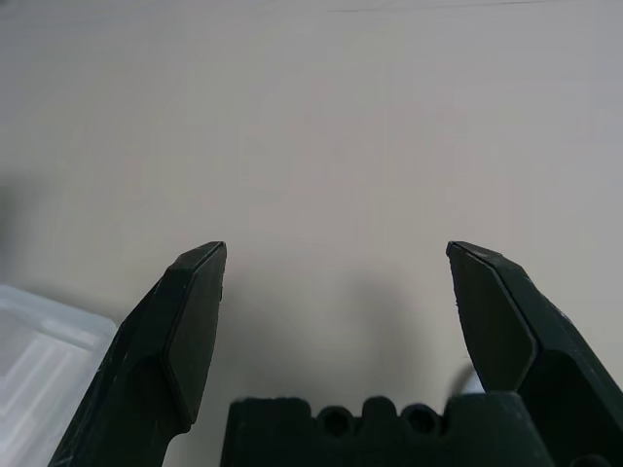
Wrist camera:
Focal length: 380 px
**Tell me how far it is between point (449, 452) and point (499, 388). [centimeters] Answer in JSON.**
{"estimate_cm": 4.1}

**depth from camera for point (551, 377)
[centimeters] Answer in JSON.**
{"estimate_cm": 7.5}

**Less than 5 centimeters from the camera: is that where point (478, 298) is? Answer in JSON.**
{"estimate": false}

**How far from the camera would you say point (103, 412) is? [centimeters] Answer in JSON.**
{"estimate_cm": 6.7}

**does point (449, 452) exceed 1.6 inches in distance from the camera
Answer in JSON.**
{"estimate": true}

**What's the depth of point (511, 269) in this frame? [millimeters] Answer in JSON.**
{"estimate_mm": 96}

